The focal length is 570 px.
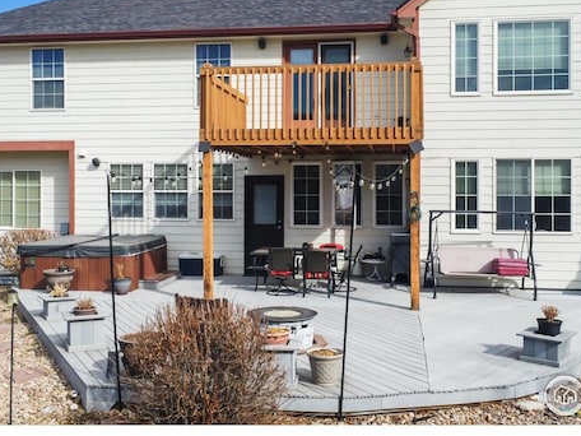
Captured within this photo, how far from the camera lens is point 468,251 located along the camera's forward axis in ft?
33.1

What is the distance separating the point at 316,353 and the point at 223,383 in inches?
46.0

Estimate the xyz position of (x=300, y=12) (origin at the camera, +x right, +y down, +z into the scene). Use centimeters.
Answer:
(20, -440, 1221)

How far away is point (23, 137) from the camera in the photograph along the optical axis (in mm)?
12612

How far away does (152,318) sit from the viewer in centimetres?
800

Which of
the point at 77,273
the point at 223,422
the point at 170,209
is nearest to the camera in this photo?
the point at 223,422

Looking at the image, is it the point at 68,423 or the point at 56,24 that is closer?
the point at 68,423

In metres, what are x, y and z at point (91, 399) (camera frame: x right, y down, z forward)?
(-1.85, 1.69, 5.23)

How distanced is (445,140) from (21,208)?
30.8 ft

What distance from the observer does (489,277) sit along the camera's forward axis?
9791 mm

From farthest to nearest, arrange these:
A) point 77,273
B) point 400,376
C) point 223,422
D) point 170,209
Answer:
point 170,209 > point 77,273 > point 400,376 > point 223,422

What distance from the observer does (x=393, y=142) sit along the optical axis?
8.61m

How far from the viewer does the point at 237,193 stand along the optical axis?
12.1 meters

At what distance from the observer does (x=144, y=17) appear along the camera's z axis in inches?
501

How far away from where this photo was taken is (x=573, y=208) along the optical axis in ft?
33.7

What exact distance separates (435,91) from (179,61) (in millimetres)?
5441

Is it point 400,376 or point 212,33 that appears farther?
point 212,33

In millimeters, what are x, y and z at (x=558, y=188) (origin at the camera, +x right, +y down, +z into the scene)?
(4923, -547, 10377)

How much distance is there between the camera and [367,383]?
528 centimetres

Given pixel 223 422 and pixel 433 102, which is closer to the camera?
pixel 223 422

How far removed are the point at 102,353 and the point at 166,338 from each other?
2.14 metres

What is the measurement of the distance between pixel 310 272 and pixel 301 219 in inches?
105

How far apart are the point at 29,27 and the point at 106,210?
14.8ft
